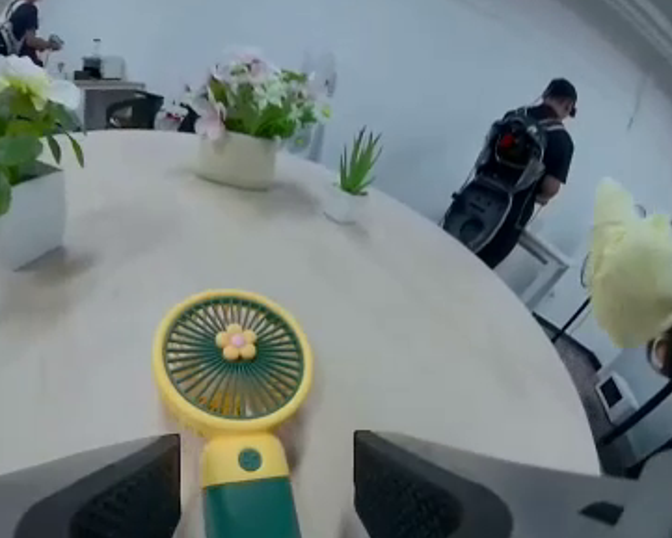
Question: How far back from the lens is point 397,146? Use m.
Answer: Approx. 2.472 metres.

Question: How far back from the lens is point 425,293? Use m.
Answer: Approx. 0.354 metres.

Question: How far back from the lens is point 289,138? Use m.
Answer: Approx. 0.362 metres.

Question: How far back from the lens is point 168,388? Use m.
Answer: Approx. 0.101 metres.

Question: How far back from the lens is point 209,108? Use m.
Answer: Approx. 0.346 metres.

